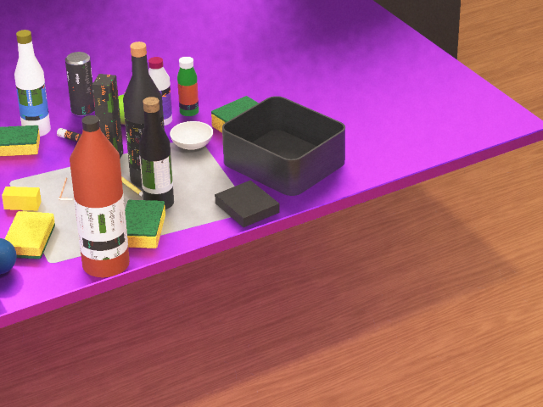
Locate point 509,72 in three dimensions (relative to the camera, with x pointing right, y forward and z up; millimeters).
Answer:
(747, 4424, 412)

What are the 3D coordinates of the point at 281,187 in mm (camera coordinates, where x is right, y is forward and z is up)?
(19, 2784, 31)

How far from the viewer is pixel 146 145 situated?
2.669 m

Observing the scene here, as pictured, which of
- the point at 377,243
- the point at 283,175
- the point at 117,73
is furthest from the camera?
the point at 377,243

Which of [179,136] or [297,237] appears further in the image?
[297,237]

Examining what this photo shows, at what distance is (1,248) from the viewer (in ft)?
8.379

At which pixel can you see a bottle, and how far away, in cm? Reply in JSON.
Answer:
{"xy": [99, 202], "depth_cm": 248.2}

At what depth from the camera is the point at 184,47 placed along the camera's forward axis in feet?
10.801

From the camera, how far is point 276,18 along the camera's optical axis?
3406 millimetres

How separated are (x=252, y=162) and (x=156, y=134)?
23.8 cm

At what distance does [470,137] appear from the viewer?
2.947 metres

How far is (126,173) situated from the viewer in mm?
2859

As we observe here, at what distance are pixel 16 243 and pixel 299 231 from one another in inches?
49.35

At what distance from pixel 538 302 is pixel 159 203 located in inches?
46.99

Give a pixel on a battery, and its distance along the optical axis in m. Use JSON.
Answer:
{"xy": [68, 135], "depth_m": 2.958}

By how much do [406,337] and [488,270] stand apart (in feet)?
1.129

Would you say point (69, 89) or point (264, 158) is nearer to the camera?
point (264, 158)

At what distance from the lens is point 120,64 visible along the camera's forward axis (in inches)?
127.34

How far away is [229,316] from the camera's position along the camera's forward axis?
3461mm
